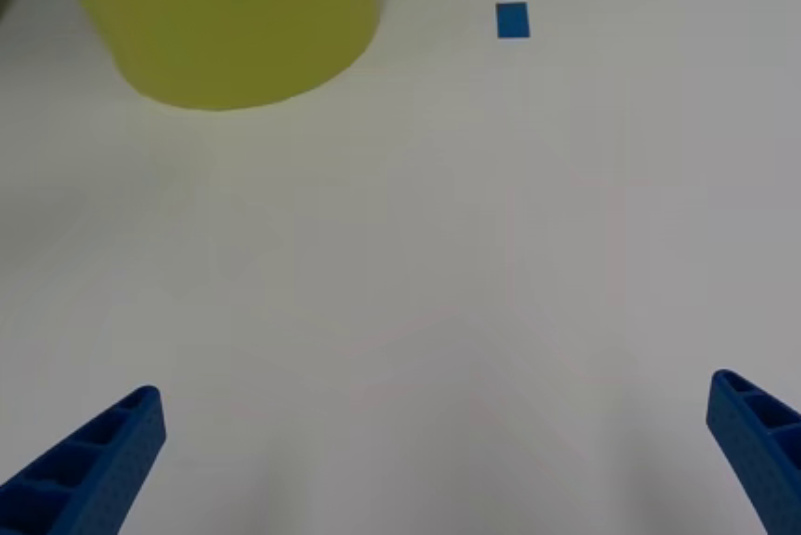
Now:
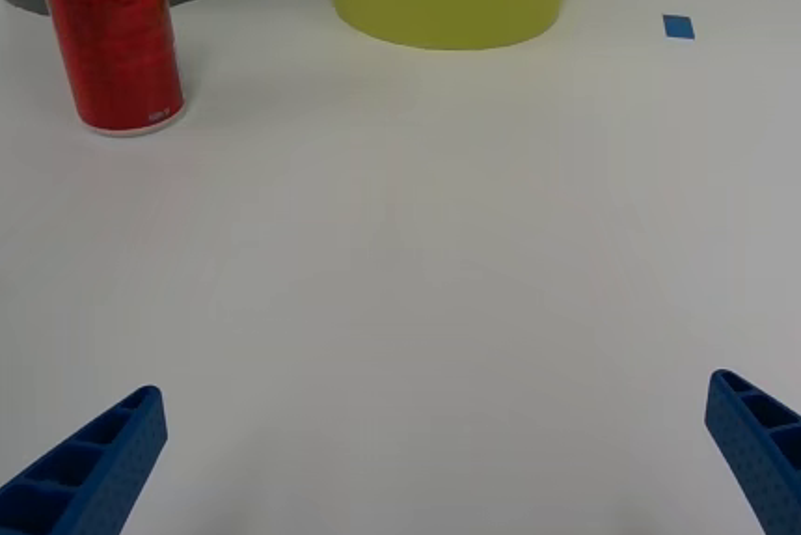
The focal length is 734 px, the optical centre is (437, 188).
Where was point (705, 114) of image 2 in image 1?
[534, 158]
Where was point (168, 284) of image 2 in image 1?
out of view
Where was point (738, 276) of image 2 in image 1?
[554, 414]
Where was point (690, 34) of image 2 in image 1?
[525, 30]
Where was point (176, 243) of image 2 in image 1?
out of view
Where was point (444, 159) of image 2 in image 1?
[229, 290]
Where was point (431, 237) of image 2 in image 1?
[207, 421]
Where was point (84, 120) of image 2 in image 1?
out of view
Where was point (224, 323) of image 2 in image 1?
out of view
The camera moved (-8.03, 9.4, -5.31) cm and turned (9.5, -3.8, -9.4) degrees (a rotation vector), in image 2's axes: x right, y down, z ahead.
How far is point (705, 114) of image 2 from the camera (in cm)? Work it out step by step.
Same point in image 1: (534, 158)
Lens distortion: small
With the camera's turn undone = (534, 158) rotated by (-9.5, 3.8, 9.4) degrees = (579, 301)
Disparity in y = 301 - 114 = 187 px
Pixels from centre = 301 - 188 = 113 px
Depth = (focal length × move down - pixels from centre × move ahead) / disparity = (734 × 9.4 - 113 × (-5.31)) / 187 = (6899.6 - (-600.03)) / 187 = 7499.63 / 187 = 40.1 cm
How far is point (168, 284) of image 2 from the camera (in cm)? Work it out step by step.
Same point in image 1: out of view, so can't triangulate
Depth by eye ≈ 27.8 cm
